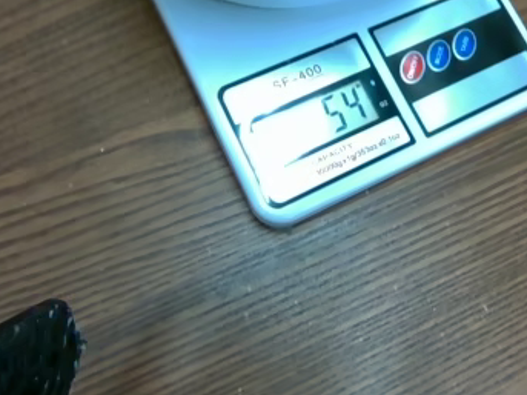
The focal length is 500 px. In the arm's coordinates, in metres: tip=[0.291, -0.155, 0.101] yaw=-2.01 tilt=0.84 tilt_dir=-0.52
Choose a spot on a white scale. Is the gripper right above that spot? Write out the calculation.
White scale: pixel (357, 66)
Spot straight below the gripper: (295, 342)
Gap right in the picture ≈ 0.022 m
Gap up in the picture ≈ 0.112 m
Picture right, in the arm's axes = (cos(yaw), sin(yaw)) = (cos(-2.01), sin(-2.01)) = (-0.425, -0.905)
Picture up, in the arm's axes = (-sin(yaw), cos(yaw)) = (0.905, -0.425)
Move = gap right · picture right + gap up · picture up = 0.022 · (-0.425, -0.905) + 0.112 · (0.905, -0.425) = (0.092, -0.068) m
Goal = tip + move = (0.291, -0.155) + (0.092, -0.068) = (0.383, -0.223) m
Length of the move = √(0.092² + (-0.068)²) = 0.114 m
Lined up (within 0.02 m)? 0.114 ≥ 0.02, so no
